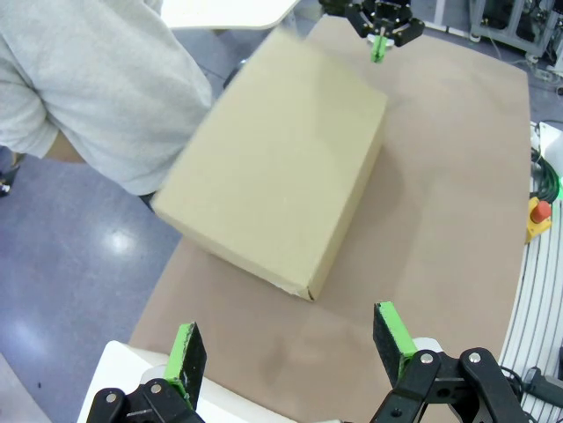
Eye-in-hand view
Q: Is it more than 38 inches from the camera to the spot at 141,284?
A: Yes
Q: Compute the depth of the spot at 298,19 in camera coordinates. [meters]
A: 2.096
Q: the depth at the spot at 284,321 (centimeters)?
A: 49.0
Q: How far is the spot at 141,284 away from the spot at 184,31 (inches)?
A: 84.8
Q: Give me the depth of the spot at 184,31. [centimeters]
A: 240.8
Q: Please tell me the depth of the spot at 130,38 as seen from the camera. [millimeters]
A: 486
